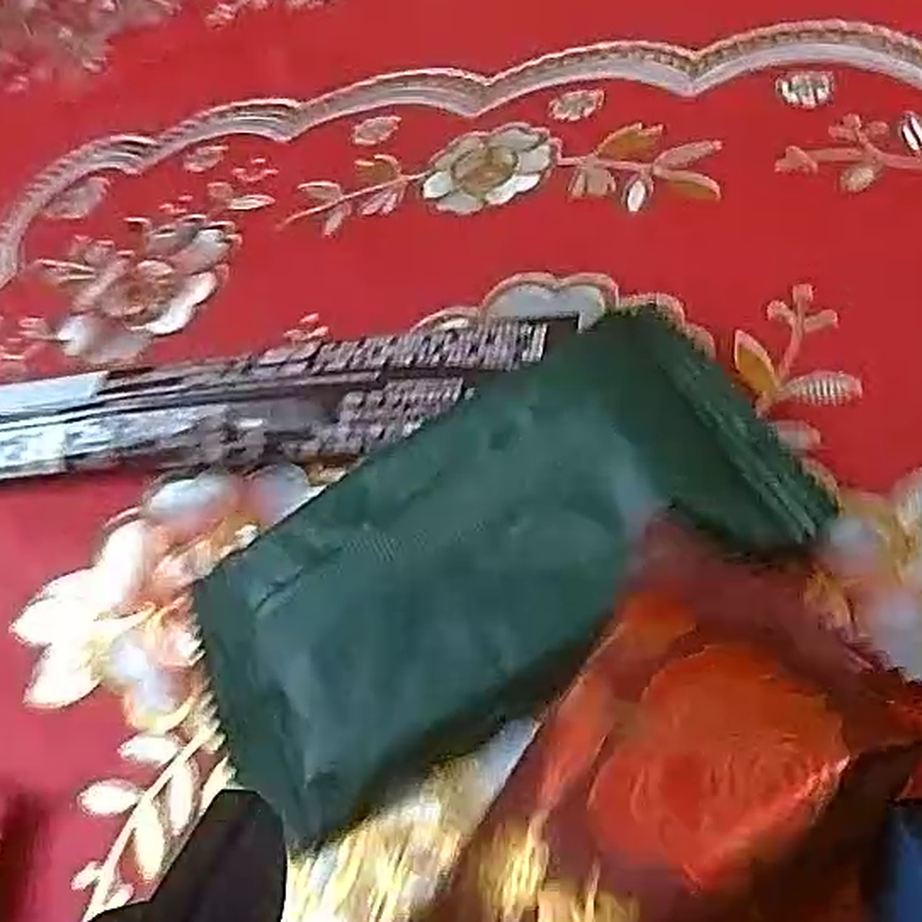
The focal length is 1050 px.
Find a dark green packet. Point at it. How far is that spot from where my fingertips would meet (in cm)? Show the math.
Where the fingertips would meet: pixel (582, 852), depth ≈ 12.9 cm
Dark green packet: pixel (439, 589), depth ≈ 15.1 cm
Forward = object depth - fingertip depth = 15.1 - 12.9 = 2.2 cm
Right of the fingertips ≈ -2.1 cm
Down from the fingertips ≈ -3.3 cm
Distance = sqrt(forward^2 + right^2 + down^2) = sqrt(2.2^2 + (-2.1)^2 + (-3.3)^2) = 4.5 cm
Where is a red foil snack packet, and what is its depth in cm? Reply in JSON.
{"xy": [715, 773], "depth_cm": 10.5}
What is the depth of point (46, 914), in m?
0.154
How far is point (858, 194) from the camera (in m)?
0.177
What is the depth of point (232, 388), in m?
0.185
